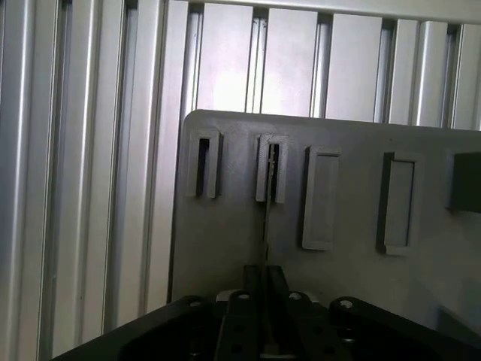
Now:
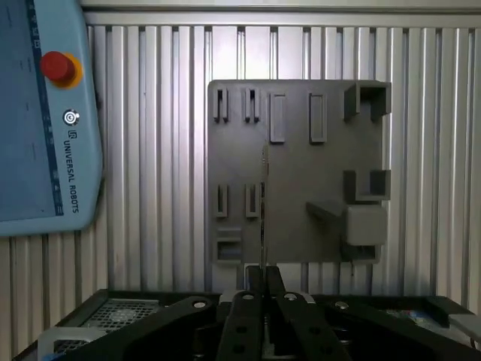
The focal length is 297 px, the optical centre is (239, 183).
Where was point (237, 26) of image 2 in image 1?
[254, 7]
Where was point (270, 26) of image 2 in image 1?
[318, 12]
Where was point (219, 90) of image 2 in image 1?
[205, 137]
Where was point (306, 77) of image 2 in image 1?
[379, 118]
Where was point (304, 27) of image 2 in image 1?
[384, 18]
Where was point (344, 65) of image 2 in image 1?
[456, 99]
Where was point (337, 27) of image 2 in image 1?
[448, 23]
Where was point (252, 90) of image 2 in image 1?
[273, 145]
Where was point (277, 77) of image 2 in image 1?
[324, 113]
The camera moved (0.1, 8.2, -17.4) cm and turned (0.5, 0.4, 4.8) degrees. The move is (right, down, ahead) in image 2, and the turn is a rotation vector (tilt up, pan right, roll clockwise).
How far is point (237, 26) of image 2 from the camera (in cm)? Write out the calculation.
In image 1: (254, 7)
Lens distortion: small
Corrected for the turn = (254, 7) rotated by (-0.5, -0.4, -4.8) degrees = (237, 10)
Parallax in y = 10 - 26 = -16 px
Pixels from centre = 10 - 183 = -173 px
Depth = (focal length · move down - pixels from centre · move ahead) / parallax = (297 · 8.2 - (-173) · (-17.4)) / (-16) = (2435.4 - 3010.2) / (-16) = -574.8 / (-16) = 35.9 cm
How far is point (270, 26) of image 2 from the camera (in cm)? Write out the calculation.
In image 1: (318, 12)
Lens distortion: small
Corrected for the turn = (318, 12) rotated by (-0.5, -0.4, -4.8) degrees = (301, 10)
Parallax in x = 301 - 270 = 31 px
Pixels from centre = 301 - 239 = 62 px
Depth = (focal length · move right - pixels from centre · move ahead) / parallax = (297 · 0.1 - 62 · (-17.4)) / 31 = (29.7 - (-1078.8)) / 31 = 1108.5 / 31 = 35.8 cm
